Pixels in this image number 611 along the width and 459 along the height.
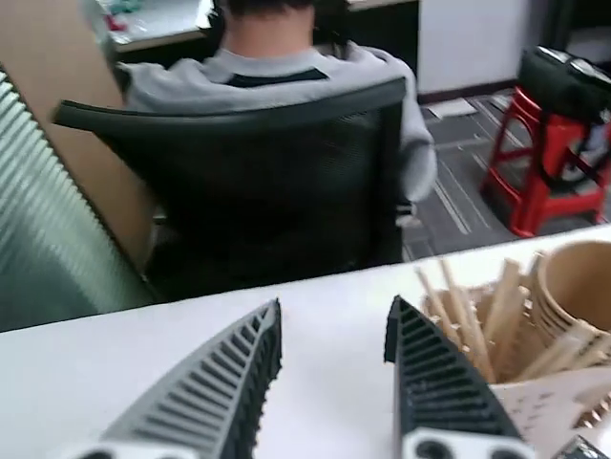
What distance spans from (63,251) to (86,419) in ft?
1.58

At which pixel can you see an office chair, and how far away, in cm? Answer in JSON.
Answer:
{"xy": [278, 163], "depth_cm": 59.8}

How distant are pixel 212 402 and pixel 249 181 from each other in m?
0.55

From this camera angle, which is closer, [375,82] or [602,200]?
[375,82]

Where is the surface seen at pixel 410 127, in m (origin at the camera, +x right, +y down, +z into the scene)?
(0.167, -0.140, 0.631)

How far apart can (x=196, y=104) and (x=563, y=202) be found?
1.40 metres

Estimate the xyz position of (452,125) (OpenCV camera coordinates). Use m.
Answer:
(0.762, -0.481, 2.129)

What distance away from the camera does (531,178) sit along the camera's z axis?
1.42m

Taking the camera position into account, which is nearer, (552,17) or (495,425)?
(495,425)

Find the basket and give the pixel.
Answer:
(563, 406)

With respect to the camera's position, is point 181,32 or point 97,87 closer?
point 97,87

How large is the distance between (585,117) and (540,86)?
16.3 cm

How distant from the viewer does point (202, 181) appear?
0.62 m

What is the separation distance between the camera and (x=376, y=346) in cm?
44.3

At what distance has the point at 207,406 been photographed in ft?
0.28

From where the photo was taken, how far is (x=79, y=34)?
2.952 feet

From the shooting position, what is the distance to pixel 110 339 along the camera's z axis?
498 mm

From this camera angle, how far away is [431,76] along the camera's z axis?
230.2 centimetres

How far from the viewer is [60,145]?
82.5cm
